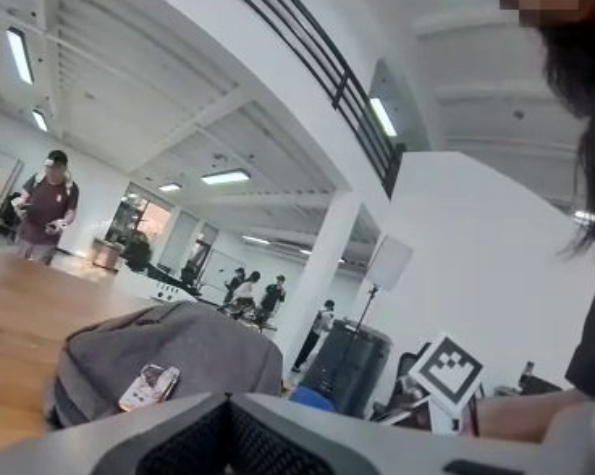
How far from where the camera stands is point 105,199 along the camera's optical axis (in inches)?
158.42

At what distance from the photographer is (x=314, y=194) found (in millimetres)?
3825

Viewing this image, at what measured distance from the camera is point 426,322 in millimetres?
2641

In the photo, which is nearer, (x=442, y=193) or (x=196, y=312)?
(x=196, y=312)

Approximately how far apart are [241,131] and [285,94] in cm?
105.1

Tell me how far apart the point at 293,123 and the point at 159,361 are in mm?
2238

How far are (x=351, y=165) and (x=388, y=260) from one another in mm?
1205

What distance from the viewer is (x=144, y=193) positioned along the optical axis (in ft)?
14.060

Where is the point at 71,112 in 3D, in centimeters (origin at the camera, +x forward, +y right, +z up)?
(286.6, -364.0, 238.8)

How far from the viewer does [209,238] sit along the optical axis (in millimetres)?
4632

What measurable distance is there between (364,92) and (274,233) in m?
2.855

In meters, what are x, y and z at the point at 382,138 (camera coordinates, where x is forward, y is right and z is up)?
(3.710, 1.307, 1.487)

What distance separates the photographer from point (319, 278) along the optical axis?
8.784ft

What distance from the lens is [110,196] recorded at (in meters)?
4.088

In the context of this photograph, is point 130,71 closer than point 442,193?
Yes

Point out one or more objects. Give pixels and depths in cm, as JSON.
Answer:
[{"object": "backpack", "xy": [175, 357], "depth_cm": 26.1}]

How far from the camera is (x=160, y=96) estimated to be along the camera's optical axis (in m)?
2.393

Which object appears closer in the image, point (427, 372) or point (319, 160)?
point (427, 372)
